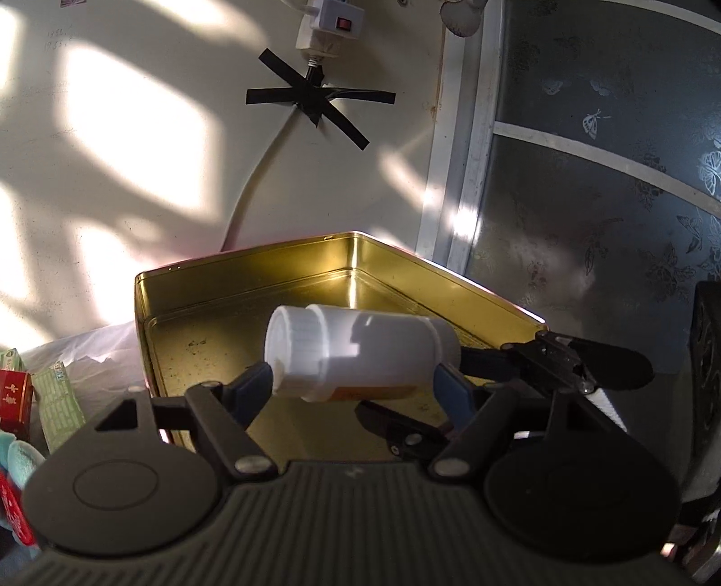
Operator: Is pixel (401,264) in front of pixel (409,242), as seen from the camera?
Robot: Yes.
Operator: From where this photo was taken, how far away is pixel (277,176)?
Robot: 410 mm.
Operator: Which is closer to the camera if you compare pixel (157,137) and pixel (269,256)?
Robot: Pixel (157,137).
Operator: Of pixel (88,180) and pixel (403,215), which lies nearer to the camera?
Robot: Pixel (88,180).
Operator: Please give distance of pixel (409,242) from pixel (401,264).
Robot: 218 mm.
